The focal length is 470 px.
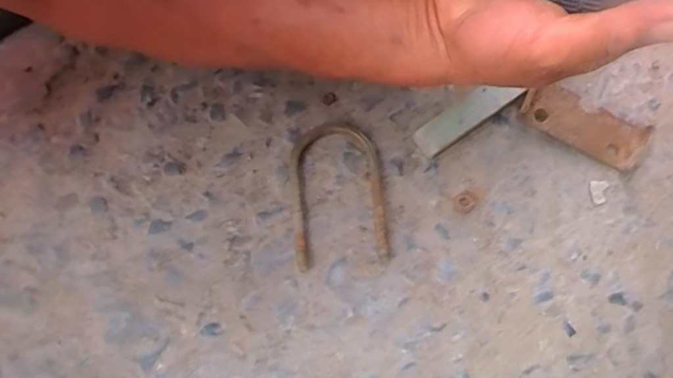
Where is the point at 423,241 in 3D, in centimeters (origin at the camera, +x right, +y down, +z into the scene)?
(7.3, 4.4, 39.8)

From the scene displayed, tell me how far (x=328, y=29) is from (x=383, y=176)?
6.46 inches

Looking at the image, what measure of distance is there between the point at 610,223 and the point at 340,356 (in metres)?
0.250

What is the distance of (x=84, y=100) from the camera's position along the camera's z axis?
1.474 feet

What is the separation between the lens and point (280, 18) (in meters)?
0.281

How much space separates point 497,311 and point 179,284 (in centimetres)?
26.0

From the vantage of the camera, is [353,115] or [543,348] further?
[353,115]

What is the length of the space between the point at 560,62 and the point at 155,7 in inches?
8.72

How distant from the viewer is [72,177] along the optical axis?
1.399 ft

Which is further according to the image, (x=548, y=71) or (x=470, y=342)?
(x=470, y=342)

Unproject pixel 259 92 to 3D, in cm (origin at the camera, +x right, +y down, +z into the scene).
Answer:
(-7.2, -9.1, 44.5)

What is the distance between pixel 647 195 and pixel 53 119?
535 millimetres

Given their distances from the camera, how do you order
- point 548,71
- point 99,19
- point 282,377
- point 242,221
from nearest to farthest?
point 548,71 < point 99,19 < point 282,377 < point 242,221

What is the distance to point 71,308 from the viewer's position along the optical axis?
39.5cm

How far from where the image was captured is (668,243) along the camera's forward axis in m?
0.391

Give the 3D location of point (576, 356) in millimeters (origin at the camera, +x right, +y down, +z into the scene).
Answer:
(186, 130, 367)

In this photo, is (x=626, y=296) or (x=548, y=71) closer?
(x=548, y=71)

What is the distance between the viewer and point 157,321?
38.2 centimetres

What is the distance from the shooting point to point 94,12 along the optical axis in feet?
0.883

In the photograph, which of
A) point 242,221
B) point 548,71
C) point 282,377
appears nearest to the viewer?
point 548,71

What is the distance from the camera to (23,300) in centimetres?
39.3

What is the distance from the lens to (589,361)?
366 mm
